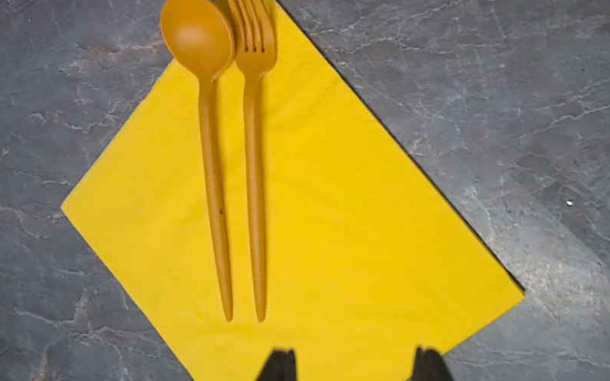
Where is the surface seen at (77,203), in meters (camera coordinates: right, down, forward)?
(-0.142, 0.004, 0.349)

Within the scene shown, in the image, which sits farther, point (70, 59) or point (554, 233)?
point (70, 59)

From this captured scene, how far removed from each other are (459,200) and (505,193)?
22 millimetres

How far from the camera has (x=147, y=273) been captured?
1.121 feet

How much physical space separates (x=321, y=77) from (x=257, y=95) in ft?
0.12

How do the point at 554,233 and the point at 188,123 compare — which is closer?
the point at 554,233

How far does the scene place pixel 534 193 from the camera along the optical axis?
0.23 metres

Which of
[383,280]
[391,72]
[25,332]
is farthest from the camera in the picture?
[25,332]

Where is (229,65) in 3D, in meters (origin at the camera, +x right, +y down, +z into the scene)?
(-0.038, -0.063, 0.269)

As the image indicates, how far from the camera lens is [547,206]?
224 millimetres

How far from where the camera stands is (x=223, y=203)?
0.980ft

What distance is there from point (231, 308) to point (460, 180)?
0.15 meters

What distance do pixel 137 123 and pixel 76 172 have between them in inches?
2.51

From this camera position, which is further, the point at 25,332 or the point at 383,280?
the point at 25,332

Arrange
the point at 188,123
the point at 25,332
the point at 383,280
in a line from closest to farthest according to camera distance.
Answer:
the point at 383,280 < the point at 188,123 < the point at 25,332

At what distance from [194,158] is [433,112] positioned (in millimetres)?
139

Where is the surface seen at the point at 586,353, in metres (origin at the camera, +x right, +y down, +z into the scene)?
(0.129, 0.067, 0.239)

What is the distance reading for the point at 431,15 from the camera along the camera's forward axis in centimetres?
21.8

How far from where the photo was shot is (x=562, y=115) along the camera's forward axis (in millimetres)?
208

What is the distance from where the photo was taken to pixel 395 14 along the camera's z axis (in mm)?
225

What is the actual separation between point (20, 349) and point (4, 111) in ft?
0.56

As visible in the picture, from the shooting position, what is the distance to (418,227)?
25.3 centimetres

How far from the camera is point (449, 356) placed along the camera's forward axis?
27.0cm
